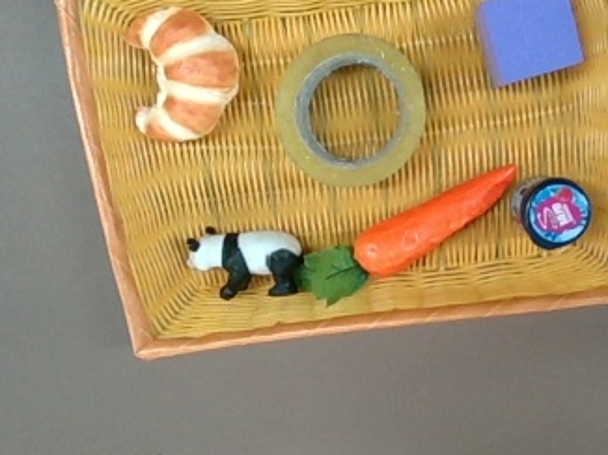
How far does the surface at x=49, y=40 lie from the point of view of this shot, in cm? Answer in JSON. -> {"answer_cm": 60.9}
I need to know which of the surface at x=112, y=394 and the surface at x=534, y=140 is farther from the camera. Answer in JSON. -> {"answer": "surface at x=112, y=394"}
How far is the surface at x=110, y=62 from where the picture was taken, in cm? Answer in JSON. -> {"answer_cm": 57.0}
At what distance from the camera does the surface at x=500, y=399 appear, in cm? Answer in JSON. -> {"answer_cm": 59.1}
